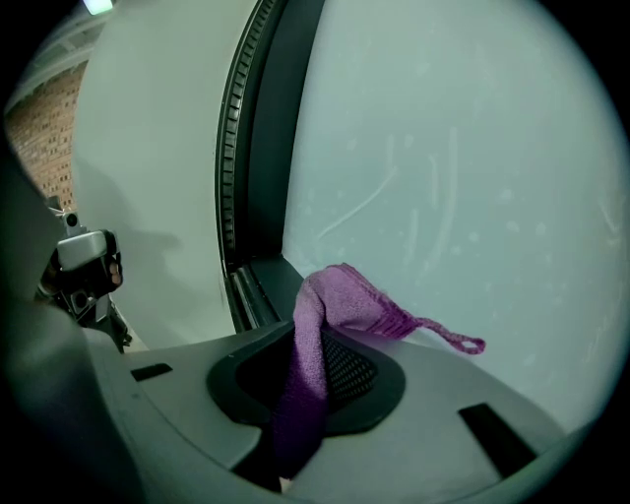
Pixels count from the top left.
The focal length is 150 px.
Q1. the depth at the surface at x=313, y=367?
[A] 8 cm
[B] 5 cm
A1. [A]

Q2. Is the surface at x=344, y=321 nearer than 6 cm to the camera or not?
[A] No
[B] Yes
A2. [A]

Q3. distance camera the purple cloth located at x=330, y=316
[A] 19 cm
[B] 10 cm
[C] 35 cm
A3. [B]

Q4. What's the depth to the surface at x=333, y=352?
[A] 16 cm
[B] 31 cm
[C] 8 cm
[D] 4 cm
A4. [C]

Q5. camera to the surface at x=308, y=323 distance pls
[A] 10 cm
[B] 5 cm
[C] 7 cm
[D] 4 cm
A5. [A]

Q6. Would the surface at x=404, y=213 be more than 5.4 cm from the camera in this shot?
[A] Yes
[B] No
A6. [A]

